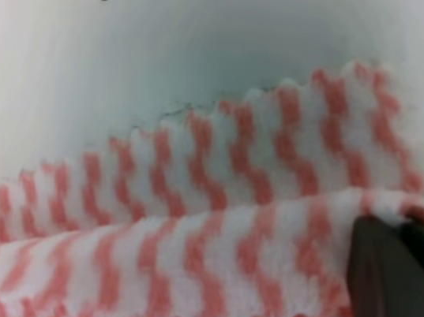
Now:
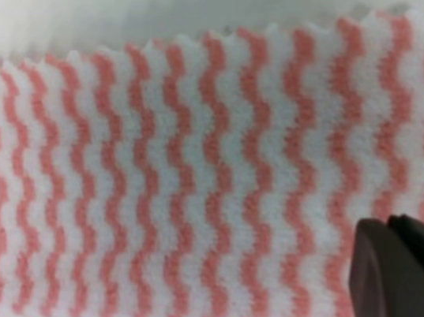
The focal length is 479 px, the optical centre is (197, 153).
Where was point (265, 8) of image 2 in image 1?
[215, 73]
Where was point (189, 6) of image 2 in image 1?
[140, 91]
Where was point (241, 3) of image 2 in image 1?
[189, 75]
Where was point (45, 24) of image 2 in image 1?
[6, 143]
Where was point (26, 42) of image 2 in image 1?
out of view
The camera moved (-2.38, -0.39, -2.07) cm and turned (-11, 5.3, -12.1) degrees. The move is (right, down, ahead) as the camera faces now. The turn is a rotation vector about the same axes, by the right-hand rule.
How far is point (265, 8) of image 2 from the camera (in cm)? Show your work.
Same point in image 1: (215, 73)
Lens distortion: small
With the camera's turn undone = (215, 73) rotated by (11, -5.3, 12.1) degrees = (198, -24)
Parallax in x = 198 − 265 = -67 px
Pixels from centre = 198 − 197 = 1 px
Depth = (focal length × move right − pixels from centre × move ahead) / parallax = (479 × (-2.38) − 1 × (-2.07)) / (-67) = (-1140.02 − (-2.07)) / (-67) = -1137.95 / (-67) = 17.0 cm
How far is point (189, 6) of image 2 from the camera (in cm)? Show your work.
Same point in image 1: (140, 91)
Lens distortion: small
With the camera's turn undone = (140, 91) rotated by (11, -5.3, 12.1) degrees = (116, -23)
Parallax in x = 116 − 189 = -73 px
Pixels from centre = 116 − 197 = -81 px
Depth = (focal length × move right − pixels from centre × move ahead) / parallax = (479 × (-2.38) − (-81) × (-2.07)) / (-73) = (-1140.02 − 167.67) / (-73) = -1307.69 / (-73) = 17.9 cm
